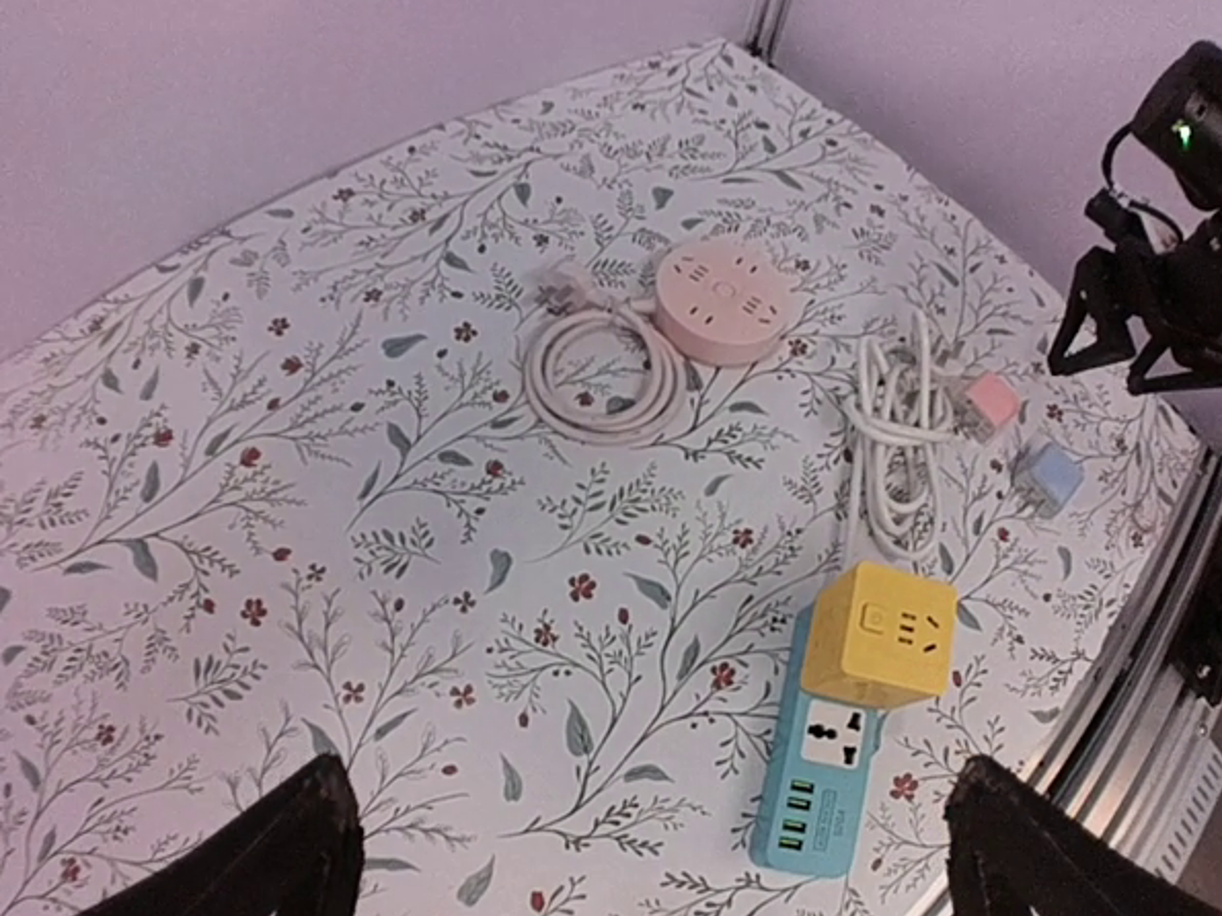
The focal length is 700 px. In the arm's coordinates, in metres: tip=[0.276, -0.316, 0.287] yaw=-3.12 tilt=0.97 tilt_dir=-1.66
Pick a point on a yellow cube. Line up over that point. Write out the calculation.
Yellow cube: at (884, 623)
Going straight down, the gripper lands at: (568, 814)
Error right in the picture ≈ 0.143 m
Error up in the picture ≈ 0.086 m
Picture right, in the arm's axes = (cos(yaw), sin(yaw)) = (cos(-3.12), sin(-3.12)) = (-1.000, -0.022)
Picture up, in the arm's axes = (-sin(yaw), cos(yaw)) = (0.022, -1.000)
Move = error right * picture right + error up * picture up = 0.143 * (-1.000, -0.022) + 0.086 * (0.022, -1.000) = (-0.141, -0.089) m
Goal = tip + move = (0.276, -0.316) + (-0.141, -0.089) = (0.135, -0.405) m
Length of the move = sqrt((-0.141)^2 + (-0.089)^2) = 0.167 m
Lined up to begin with (within 0.02 m)? 0.167 >= 0.02, so no
